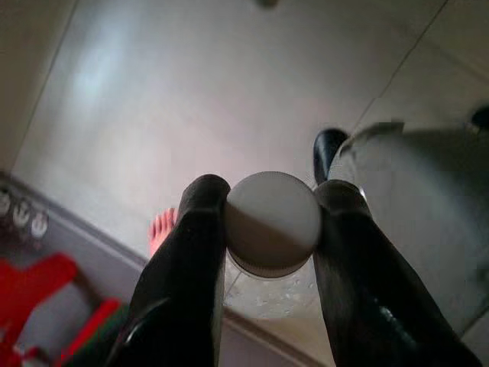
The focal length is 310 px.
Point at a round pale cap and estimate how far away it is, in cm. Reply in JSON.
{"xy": [273, 222], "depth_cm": 8.2}
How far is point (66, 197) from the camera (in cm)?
71.3
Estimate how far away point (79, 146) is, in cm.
67.9
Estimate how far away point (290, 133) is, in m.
0.60
